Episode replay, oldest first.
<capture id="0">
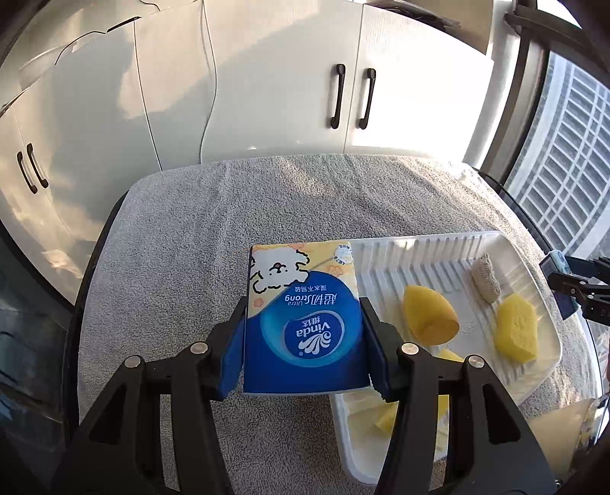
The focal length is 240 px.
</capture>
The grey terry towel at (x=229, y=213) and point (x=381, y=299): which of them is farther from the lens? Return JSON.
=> {"value": "grey terry towel at (x=229, y=213)"}
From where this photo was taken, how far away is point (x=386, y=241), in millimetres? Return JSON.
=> {"value_mm": 209}
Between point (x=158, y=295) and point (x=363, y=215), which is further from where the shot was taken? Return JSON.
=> {"value": "point (x=363, y=215)"}
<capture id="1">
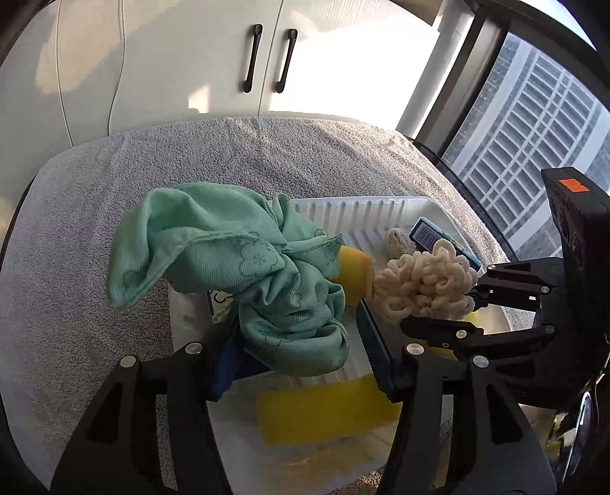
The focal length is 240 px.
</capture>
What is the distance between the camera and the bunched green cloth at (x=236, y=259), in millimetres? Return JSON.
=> {"value_mm": 73}
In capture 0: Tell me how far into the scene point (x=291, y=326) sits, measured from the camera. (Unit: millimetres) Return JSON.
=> {"value_mm": 94}
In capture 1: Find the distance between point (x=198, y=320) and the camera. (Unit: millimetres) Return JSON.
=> {"value_mm": 118}
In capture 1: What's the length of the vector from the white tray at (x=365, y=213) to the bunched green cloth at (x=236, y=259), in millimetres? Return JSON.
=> {"value_mm": 167}
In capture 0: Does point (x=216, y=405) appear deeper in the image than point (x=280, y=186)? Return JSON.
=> {"value": false}
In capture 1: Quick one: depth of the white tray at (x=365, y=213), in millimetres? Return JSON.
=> {"value_mm": 215}
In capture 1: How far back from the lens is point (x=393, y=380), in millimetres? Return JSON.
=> {"value_mm": 63}
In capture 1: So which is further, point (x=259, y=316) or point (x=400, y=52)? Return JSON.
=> {"value": "point (x=400, y=52)"}
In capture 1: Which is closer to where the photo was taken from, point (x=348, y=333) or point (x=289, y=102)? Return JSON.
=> {"value": "point (x=348, y=333)"}
